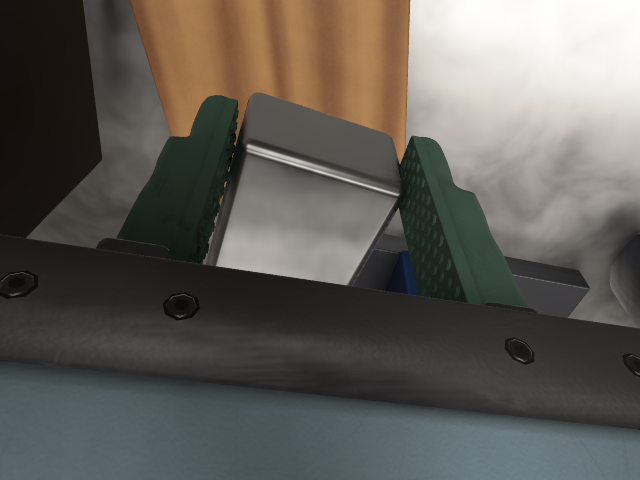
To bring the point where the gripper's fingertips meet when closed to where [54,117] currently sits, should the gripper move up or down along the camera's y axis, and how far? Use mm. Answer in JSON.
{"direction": "up", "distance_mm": 31}

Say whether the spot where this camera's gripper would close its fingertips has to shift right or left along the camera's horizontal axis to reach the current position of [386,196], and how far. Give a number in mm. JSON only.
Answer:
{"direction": "right", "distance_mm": 20}

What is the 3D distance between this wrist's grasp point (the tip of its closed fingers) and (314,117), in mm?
9

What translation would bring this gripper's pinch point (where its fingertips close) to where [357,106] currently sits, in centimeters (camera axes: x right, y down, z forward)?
(2.7, -6.4, 16.8)

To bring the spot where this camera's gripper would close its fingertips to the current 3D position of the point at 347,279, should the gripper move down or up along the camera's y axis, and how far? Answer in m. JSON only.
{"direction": "down", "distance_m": 0.047}

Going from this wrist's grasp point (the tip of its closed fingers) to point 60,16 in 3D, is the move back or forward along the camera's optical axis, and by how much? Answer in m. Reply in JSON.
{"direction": "forward", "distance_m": 0.070}

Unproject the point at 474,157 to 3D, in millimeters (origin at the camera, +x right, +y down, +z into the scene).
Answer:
(123, -66, 351)

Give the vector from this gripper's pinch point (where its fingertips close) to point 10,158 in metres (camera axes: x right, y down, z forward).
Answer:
(-0.142, -0.005, 0.052)

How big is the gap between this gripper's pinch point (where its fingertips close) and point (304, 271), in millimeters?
45

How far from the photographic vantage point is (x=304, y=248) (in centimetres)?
15.1

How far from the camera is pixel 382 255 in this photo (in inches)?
15.09

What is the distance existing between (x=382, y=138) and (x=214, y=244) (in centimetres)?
7.0

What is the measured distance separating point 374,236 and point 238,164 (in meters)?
0.05

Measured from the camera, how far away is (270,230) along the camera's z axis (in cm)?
14.5

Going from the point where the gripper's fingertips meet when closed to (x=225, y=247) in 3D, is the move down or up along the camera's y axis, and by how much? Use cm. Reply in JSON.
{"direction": "down", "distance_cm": 3.5}

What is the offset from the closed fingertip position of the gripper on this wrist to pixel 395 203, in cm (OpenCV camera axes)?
(2.3, 2.1, -1.0)

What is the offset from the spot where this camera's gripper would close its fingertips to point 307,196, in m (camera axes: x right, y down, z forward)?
(-0.004, 0.019, -0.013)

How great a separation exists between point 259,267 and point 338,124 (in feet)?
0.19

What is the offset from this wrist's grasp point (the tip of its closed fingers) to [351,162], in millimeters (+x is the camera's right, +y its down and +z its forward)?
(9, 9, -13)

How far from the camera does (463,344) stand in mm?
66
